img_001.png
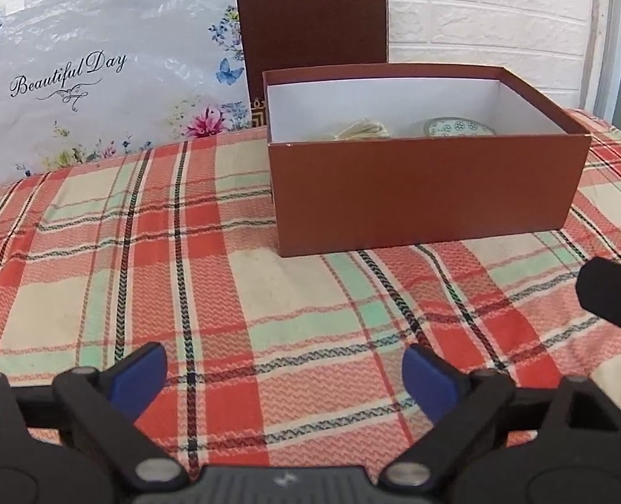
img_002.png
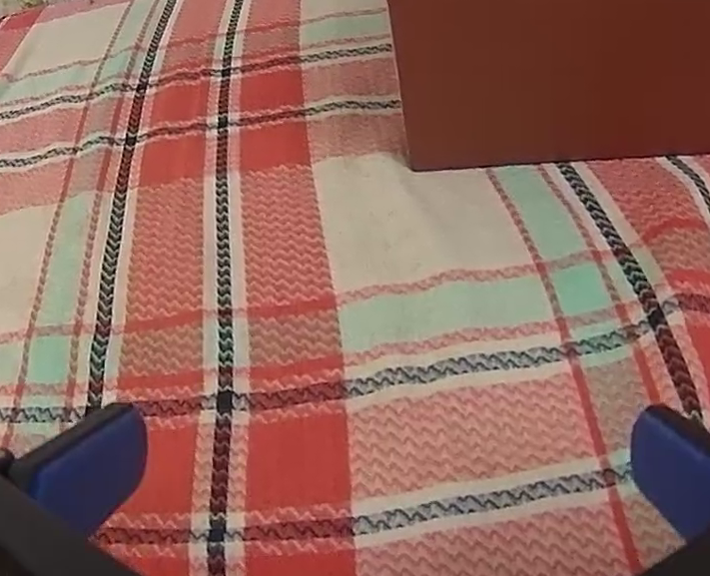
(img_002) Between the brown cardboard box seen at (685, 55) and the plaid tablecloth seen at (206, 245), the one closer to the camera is the brown cardboard box.
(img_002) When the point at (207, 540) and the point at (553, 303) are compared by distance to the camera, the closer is the point at (207, 540).
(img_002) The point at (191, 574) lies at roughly 208 millimeters from the camera.
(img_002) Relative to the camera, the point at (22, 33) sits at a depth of 465 millimeters.
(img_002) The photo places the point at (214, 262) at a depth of 295 millimeters.
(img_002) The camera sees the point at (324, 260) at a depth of 290 millimeters.
